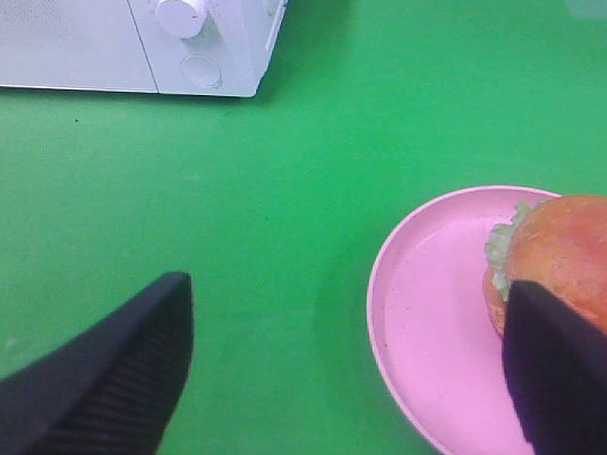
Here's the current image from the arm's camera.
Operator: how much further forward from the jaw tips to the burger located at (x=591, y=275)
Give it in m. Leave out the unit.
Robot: 0.152
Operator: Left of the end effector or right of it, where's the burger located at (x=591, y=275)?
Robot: right
